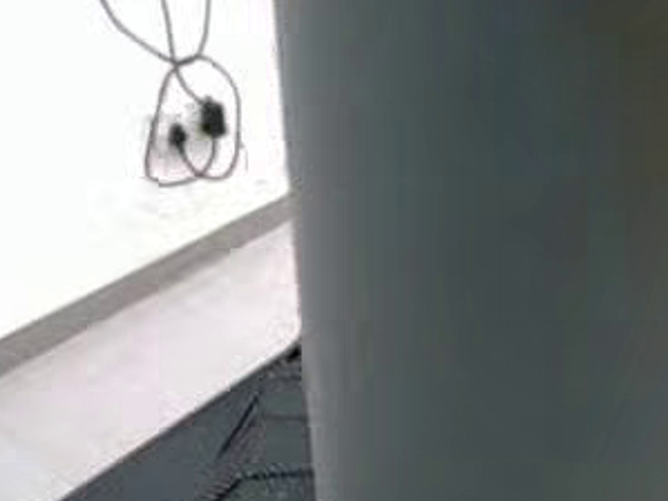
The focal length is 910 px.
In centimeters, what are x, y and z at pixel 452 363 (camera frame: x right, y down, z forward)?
(0.6, 0.6, 4.6)

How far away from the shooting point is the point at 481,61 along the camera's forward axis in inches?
1.51

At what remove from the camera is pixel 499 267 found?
4.2 cm

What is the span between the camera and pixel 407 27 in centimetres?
4.0

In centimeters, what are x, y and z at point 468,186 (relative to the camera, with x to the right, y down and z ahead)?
(0.6, -0.3, 4.1)

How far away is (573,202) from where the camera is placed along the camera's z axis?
0.129ft

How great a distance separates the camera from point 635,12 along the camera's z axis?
0.035 metres

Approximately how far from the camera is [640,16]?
3.5 centimetres

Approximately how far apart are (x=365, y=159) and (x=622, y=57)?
0.54 inches

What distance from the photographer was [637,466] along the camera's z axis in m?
0.045

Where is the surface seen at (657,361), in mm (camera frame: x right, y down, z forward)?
(15, 5, 41)

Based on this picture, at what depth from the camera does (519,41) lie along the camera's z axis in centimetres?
3.7

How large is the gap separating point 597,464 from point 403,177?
0.70 inches

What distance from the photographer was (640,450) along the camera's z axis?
44 millimetres
